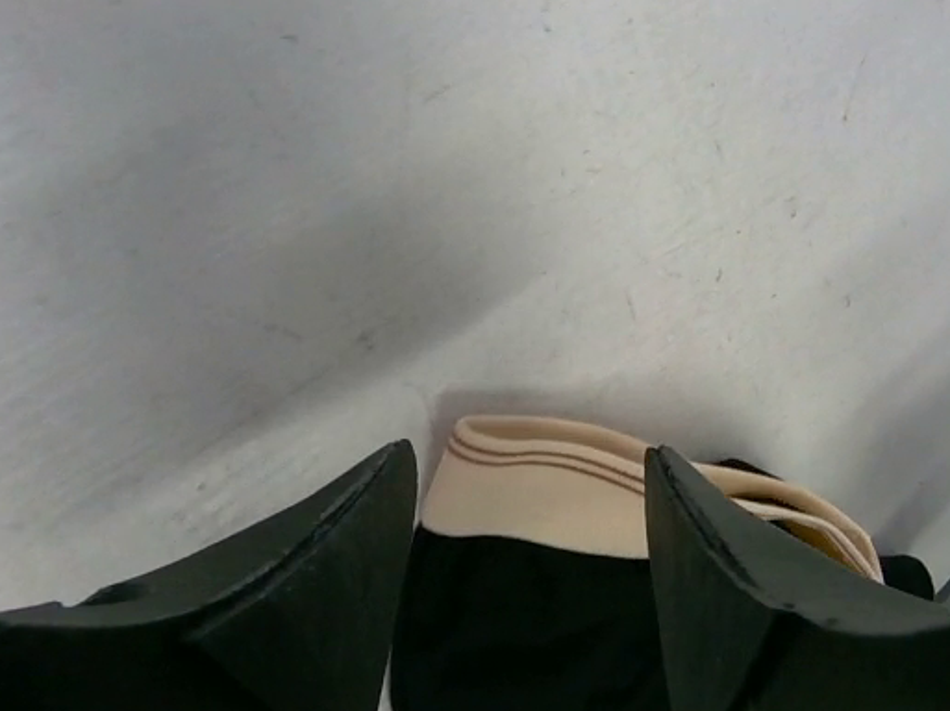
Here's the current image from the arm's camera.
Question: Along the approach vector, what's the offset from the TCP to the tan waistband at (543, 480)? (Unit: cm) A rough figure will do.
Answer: It's 2 centimeters.

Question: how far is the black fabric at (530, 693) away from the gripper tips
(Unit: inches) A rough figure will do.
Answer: The fingertips are 5 inches from the black fabric at (530, 693).

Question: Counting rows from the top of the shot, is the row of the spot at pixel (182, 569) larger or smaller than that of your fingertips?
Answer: The row number is larger for the spot at pixel (182, 569).

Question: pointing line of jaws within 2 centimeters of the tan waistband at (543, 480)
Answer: no

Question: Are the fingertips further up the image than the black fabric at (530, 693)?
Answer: Yes.

